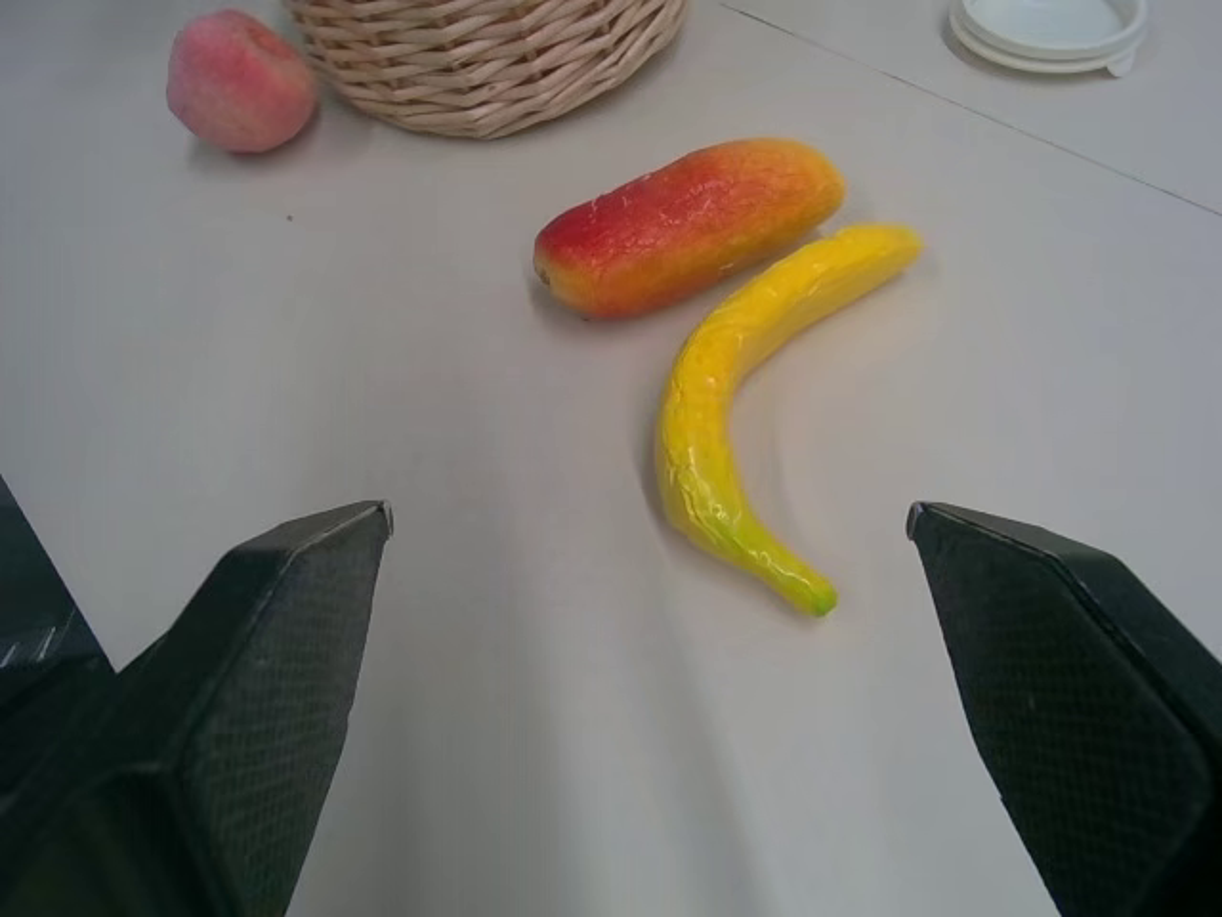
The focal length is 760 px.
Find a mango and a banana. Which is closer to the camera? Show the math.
Mango: at (690, 222), depth ≈ 25.6 cm
Banana: at (701, 407), depth ≈ 22.2 cm
Depths: 22.2 < 25.6
Closer: banana
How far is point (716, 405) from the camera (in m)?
0.225
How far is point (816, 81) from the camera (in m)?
0.349
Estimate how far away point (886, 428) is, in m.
0.242
